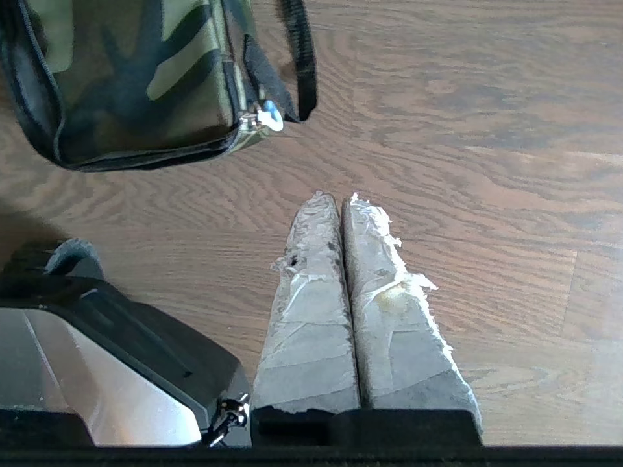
Distance from camera: which is greater, the point at (559, 268) or the point at (209, 403)? Use a full sentence. Depth comparison of the point at (559, 268) and the point at (209, 403): the farther is the point at (559, 268).
Estimate the distance between the camera and the point at (480, 218). Use a full sentence. Seen from the camera, the point at (480, 218) lies at a depth of 561 mm.
Looking at this photo, what's the depth of the point at (553, 357)? Use a full sentence. Measured from the camera, the point at (553, 357) is 603 mm away.
Camera-to-point at (57, 427) range? Use a full sentence. In this image, the depth of the point at (57, 427) is roughly 354 mm.
Quick one: depth of the point at (579, 407)? Use a full sentence. Looking through the camera, the point at (579, 407) is about 622 mm away.
What's the distance to the point at (274, 115) from the camera position? Use a full sentence. The z-distance from the camera to the point at (274, 115) is 442 mm.
